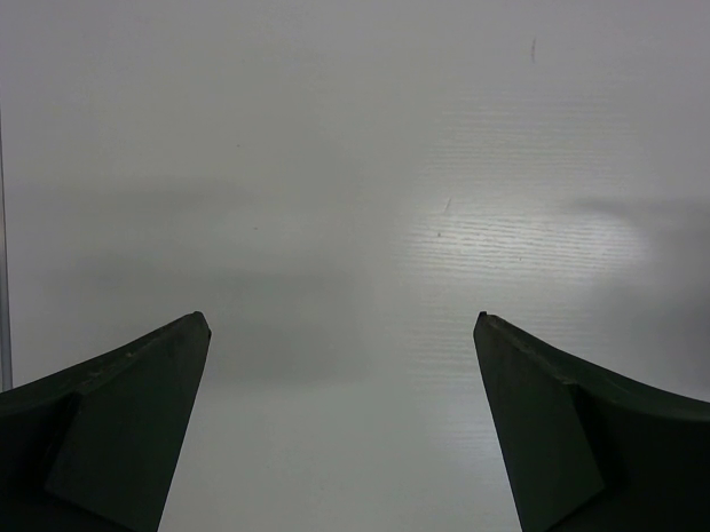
pixel (337, 238) depth from viewpoint	29 cm
pixel (521, 39) range from camera	29 cm
sensor-to-pixel (348, 462) distance	30 cm
estimated depth of pixel (226, 56)	28 cm
